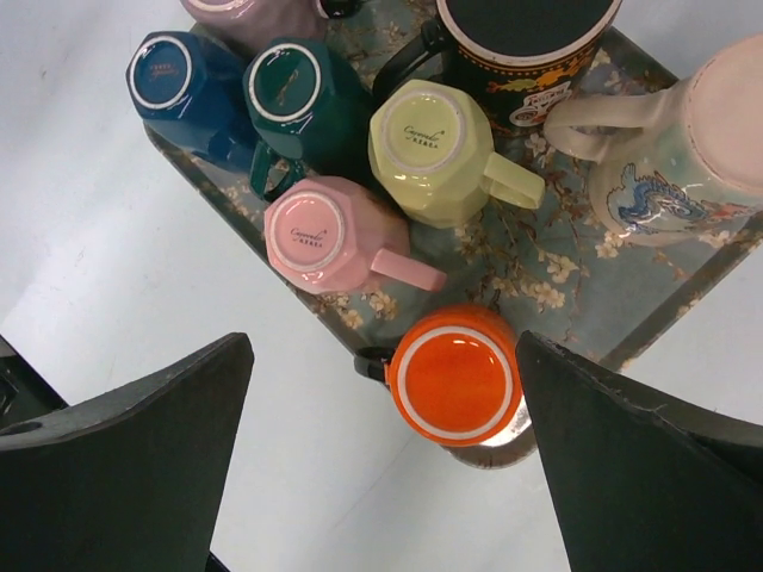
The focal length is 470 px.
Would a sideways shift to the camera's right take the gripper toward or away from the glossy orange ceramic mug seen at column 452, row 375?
toward
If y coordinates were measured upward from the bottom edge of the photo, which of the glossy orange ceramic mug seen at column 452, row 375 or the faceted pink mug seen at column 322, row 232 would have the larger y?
the faceted pink mug
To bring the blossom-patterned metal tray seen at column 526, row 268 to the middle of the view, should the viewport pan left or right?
right
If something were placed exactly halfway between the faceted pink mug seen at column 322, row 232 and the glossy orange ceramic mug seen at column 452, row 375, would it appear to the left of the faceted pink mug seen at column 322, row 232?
no
